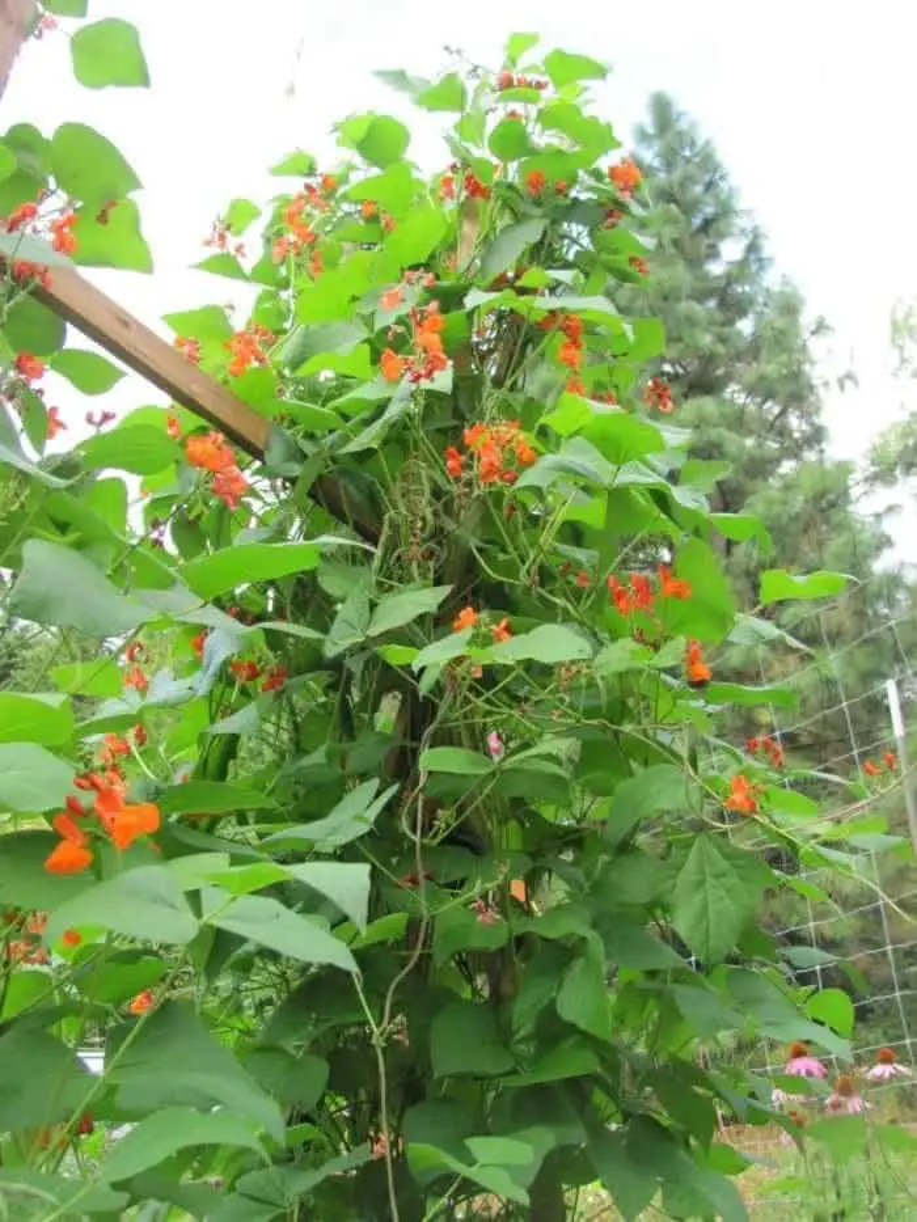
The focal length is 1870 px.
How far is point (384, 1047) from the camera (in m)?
1.585
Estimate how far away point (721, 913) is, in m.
1.459
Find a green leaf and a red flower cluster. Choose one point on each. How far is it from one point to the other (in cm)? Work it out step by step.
Green leaf: at (182, 1069), depth ≈ 104.6 cm
Red flower cluster: at (106, 816), depth ≈ 105.9 cm
Gap in the image plane ≈ 14.7 cm
Depth gap = 105.9 - 104.6 = 1.3 cm
Straight-line distance = √(gap in the image plane² + depth gap²) = √(14.7² + 1.3²) = 14.8 cm
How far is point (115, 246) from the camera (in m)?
1.486
